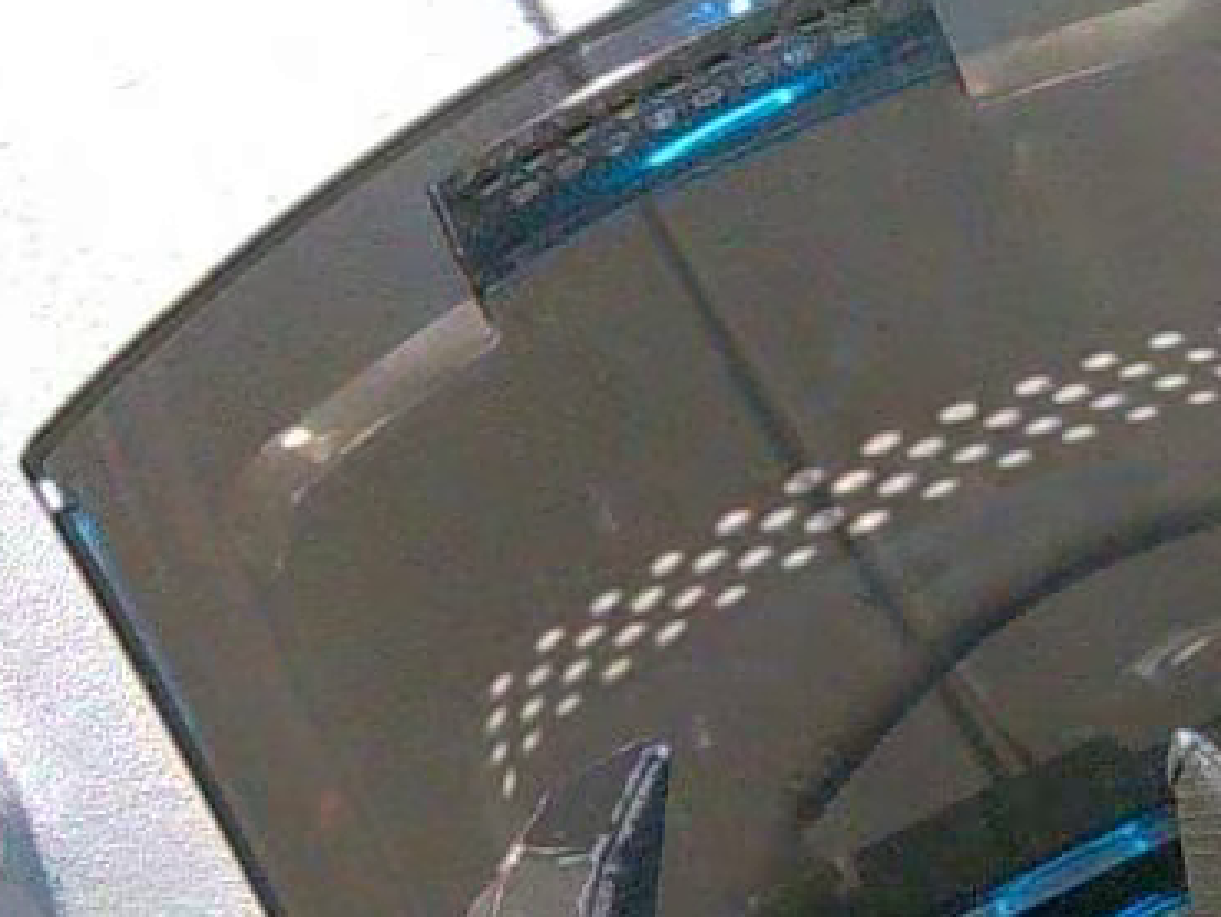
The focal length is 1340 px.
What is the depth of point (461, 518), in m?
0.376
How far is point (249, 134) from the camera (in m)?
0.494
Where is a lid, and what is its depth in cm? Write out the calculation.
Position in the image: (997, 339)
Edges: (636, 3), (1058, 891)
Apparent span = √((1058 - 636)² + (891 - 3)²) = 983 px
Actual span ≈ 27.6 cm
Depth = focal length · actual span / apparent span = 1340 · 27.6 / 983 = 37.6 cm
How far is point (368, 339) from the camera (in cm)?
36.7
